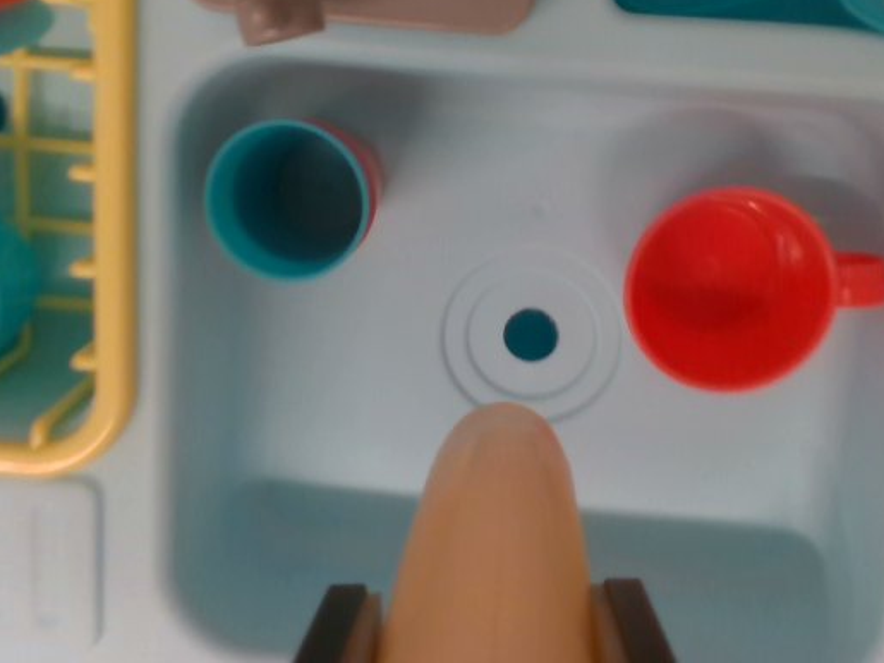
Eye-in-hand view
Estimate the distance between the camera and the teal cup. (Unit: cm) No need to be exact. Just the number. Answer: 32
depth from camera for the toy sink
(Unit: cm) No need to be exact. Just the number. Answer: 33
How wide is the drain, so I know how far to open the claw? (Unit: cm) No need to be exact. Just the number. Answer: 2
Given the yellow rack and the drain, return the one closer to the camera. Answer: yellow rack
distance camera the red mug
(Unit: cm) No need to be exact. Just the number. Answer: 33
